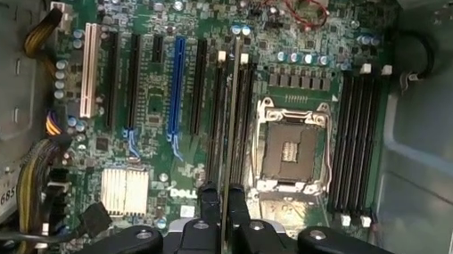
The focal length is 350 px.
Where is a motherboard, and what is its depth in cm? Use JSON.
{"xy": [167, 74], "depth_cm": 33.5}
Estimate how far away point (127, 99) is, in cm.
32.9
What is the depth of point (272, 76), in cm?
33.3
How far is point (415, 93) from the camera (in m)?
0.307
